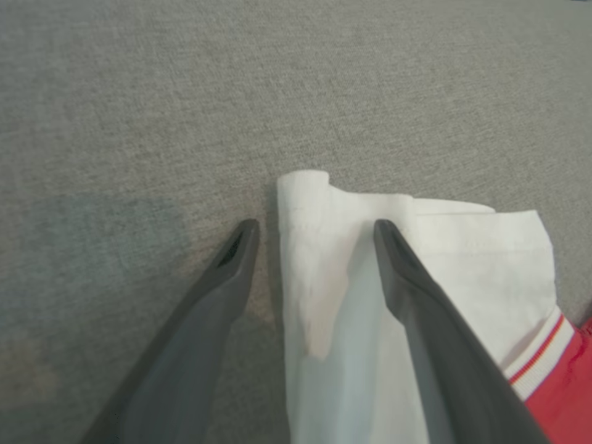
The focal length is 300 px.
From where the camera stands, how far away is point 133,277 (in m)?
0.088

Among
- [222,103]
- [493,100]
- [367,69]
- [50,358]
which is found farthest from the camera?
[493,100]

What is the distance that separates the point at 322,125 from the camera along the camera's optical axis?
12.1 cm

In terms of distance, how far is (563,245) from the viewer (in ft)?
0.537

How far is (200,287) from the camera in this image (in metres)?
0.077

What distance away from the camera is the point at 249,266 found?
88 mm

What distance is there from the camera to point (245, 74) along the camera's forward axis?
113 millimetres

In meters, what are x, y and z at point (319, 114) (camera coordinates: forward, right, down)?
(0.121, 0.009, -0.044)

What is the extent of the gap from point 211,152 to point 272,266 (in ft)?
0.145

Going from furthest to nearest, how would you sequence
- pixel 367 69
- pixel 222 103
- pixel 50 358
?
pixel 367 69 > pixel 222 103 > pixel 50 358

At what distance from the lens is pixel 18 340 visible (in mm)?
77

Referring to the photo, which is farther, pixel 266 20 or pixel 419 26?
pixel 419 26

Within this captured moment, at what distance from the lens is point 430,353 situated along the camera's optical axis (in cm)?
6.7

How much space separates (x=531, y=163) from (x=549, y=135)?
0.034m

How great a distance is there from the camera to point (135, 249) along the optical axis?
8.9 centimetres

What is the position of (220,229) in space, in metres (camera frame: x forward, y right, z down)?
(0.099, -0.024, 0.002)

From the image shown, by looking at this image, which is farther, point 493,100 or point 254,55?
point 493,100

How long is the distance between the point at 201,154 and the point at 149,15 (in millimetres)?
56

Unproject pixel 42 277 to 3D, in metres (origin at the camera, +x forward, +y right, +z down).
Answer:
(0.081, -0.068, 0.015)

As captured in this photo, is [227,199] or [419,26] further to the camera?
[419,26]

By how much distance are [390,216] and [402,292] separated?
0.045 meters

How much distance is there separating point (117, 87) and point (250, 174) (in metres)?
0.051

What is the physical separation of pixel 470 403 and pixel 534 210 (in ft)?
0.483
